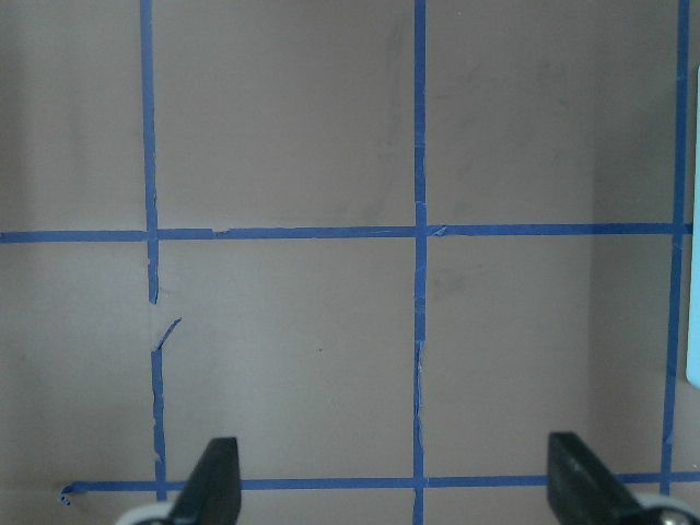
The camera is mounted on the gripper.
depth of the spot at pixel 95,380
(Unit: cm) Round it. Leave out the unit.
48
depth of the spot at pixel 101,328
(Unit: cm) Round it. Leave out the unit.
48
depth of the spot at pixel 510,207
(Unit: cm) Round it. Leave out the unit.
47
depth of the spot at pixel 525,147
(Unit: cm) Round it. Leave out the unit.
46
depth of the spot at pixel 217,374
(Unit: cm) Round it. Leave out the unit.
48
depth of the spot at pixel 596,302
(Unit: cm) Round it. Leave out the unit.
48
